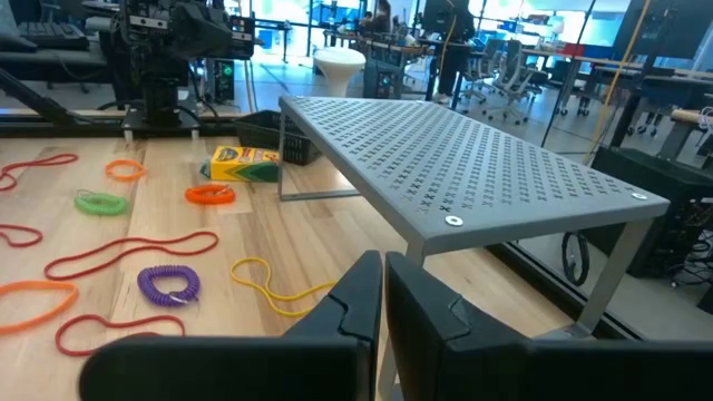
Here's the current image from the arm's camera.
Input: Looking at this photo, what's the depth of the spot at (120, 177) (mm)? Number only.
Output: 490
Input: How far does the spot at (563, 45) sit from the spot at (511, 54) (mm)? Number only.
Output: 505
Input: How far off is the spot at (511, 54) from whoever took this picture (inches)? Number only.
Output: 159.2
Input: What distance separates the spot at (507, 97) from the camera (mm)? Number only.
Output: 4258
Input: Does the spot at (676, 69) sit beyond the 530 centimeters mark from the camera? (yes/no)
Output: no
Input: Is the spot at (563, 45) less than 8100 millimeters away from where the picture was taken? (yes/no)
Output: yes
